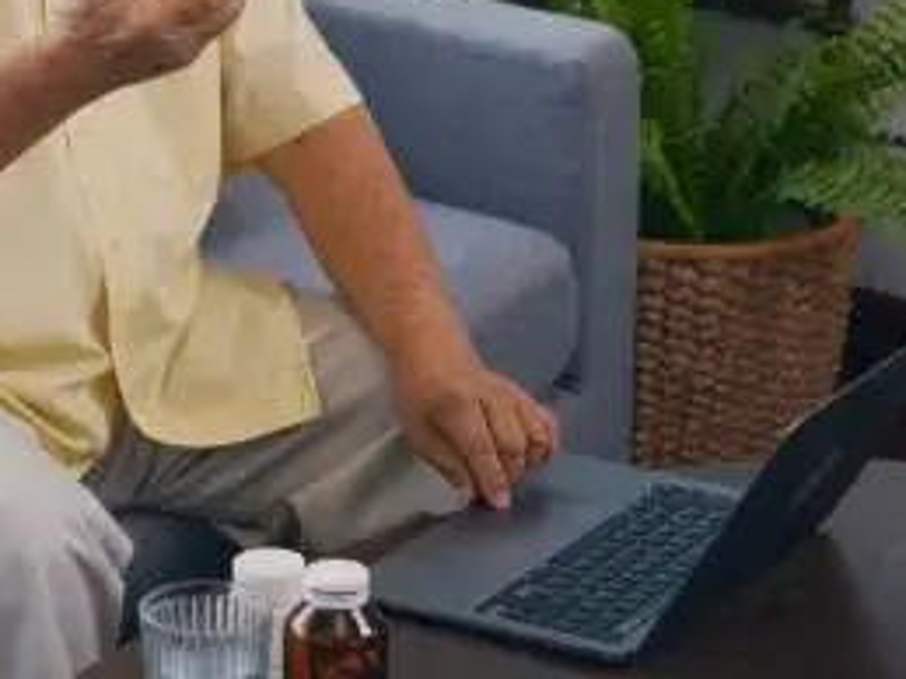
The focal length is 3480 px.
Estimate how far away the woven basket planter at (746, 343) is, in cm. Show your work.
Edges: (746, 241), (746, 462)
Actual size ≈ 21.0 cm
Apparent size = 462 - 241 = 221 px
Depth = focal length × actual size / apparent size = 3480 × 21.0 / 221 = 330.7 cm
